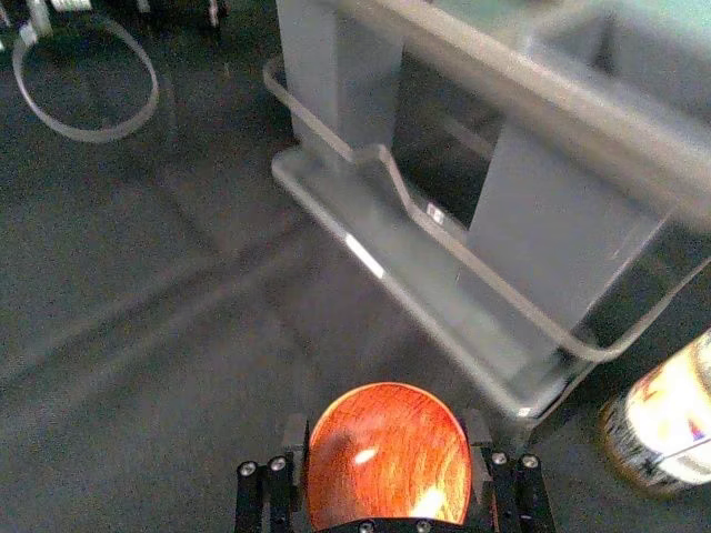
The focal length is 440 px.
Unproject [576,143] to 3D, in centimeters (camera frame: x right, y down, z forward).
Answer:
(6.1, -3.4, 12.1)

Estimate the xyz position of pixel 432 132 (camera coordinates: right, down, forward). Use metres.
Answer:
(0.064, -0.112, 0.362)

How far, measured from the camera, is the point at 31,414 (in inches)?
8.93

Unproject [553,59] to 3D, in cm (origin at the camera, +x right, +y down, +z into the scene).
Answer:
(6.0, -6.3, 13.0)

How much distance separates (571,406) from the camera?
0.229 metres

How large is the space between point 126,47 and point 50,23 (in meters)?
0.173

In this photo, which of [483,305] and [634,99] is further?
[483,305]

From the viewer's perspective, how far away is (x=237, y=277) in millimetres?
275

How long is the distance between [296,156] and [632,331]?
238 mm

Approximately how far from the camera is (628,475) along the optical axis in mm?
197

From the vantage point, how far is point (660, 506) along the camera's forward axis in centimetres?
20.4

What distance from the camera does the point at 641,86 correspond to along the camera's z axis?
0.148 m

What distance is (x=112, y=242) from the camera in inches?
11.39

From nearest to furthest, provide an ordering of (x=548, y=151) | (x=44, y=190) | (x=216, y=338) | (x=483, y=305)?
(x=548, y=151) → (x=483, y=305) → (x=216, y=338) → (x=44, y=190)

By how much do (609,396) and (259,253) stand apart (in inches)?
8.64

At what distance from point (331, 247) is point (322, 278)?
0.025m

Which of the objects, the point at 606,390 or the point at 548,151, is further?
the point at 606,390

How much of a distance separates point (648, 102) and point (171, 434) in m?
0.252

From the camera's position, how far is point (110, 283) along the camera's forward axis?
272 millimetres

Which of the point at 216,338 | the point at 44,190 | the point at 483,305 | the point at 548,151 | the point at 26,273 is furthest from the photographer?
the point at 44,190

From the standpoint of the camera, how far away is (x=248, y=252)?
0.937ft

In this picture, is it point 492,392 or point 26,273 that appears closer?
point 492,392
